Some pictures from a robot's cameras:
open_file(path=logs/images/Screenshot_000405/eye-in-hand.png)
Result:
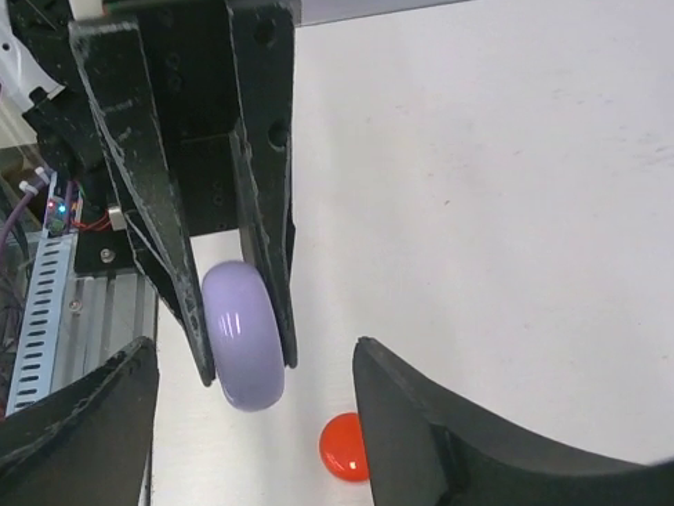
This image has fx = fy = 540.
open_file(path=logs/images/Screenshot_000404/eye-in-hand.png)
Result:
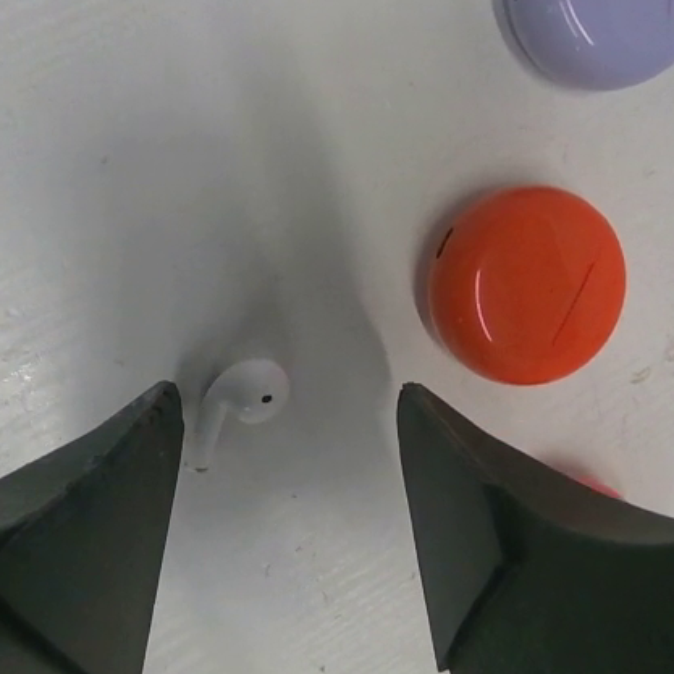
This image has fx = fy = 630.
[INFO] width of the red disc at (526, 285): 47 mm
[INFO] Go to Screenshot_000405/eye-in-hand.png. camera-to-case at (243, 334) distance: 164 mm
